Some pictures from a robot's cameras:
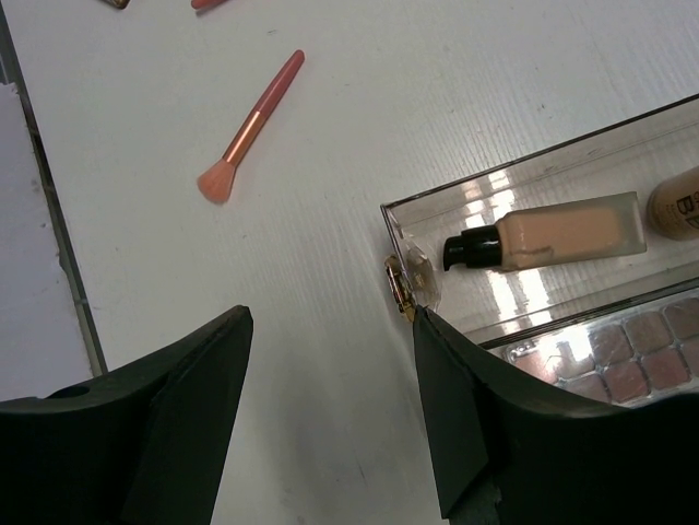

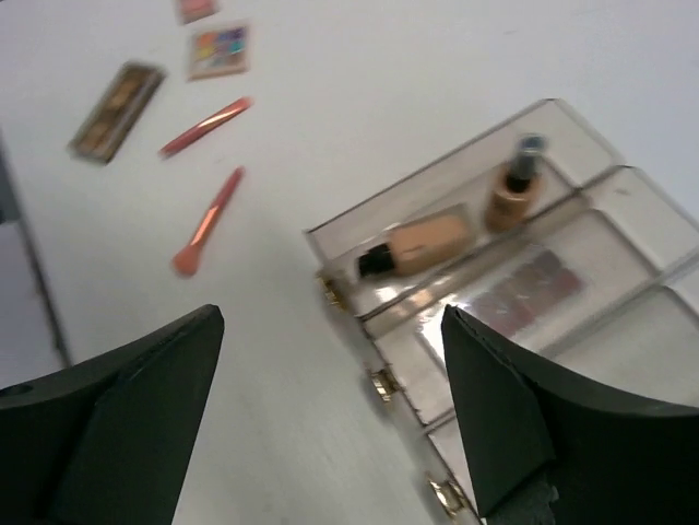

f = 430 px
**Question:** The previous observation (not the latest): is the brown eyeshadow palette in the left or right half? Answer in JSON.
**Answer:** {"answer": "right"}

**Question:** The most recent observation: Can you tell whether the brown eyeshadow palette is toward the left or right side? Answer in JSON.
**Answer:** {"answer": "left"}

